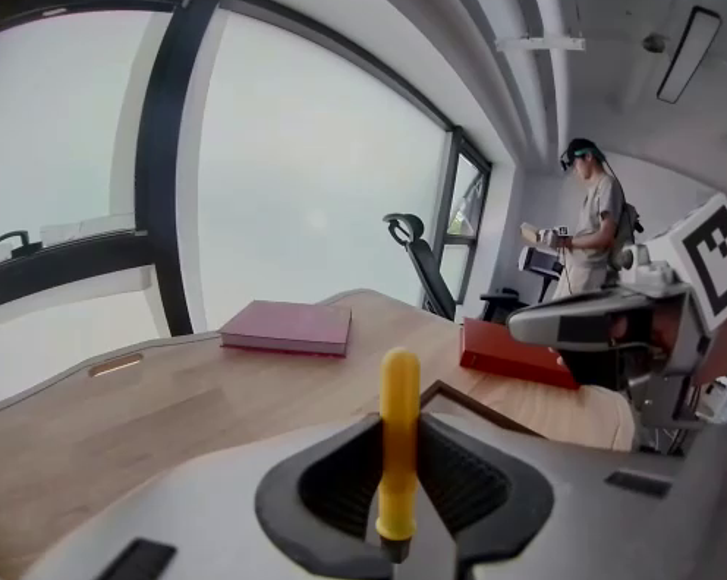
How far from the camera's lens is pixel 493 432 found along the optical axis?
64 mm

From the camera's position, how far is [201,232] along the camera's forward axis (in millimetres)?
685

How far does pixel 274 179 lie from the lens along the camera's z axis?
80.4 centimetres

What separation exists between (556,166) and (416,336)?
305.8cm

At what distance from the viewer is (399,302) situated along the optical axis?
0.662 metres

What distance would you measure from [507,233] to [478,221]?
0.414 m

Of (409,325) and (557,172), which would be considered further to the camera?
(557,172)

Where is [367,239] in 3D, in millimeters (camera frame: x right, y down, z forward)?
(18, -287, 1246)

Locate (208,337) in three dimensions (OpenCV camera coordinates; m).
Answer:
(-0.315, 0.091, 0.405)

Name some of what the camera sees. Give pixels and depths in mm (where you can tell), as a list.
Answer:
- handle (397, 377): 96 mm
- container (444, 394): 187 mm
- person (597, 224)

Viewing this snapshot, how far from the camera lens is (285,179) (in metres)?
0.832

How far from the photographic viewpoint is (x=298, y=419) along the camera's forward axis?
251mm

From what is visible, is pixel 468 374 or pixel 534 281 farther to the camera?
pixel 534 281

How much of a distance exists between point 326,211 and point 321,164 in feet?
0.686

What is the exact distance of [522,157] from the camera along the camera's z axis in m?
1.990

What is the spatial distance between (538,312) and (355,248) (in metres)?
1.119

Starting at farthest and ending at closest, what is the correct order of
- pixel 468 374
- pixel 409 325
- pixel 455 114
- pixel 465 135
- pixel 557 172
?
pixel 557 172
pixel 465 135
pixel 455 114
pixel 409 325
pixel 468 374

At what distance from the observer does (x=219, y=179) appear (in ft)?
2.198
